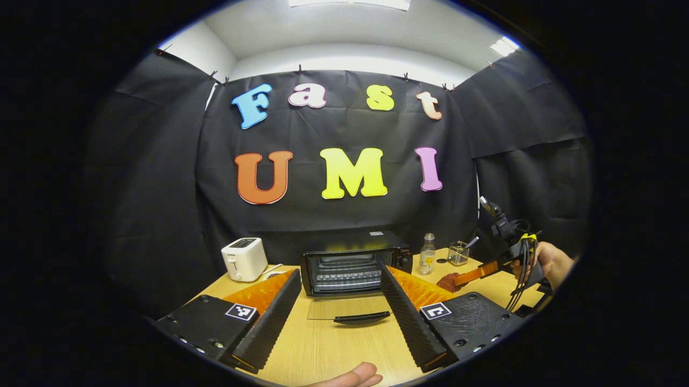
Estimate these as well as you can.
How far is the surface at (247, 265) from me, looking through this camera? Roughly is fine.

20 inches

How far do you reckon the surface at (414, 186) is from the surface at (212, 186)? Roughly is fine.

41 inches

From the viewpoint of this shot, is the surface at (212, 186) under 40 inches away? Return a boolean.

true

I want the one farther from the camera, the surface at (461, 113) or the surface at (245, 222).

the surface at (461, 113)

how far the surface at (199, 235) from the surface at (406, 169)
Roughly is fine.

45 inches

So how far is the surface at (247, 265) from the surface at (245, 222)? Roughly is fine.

12 inches

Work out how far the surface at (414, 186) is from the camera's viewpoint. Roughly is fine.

33 inches

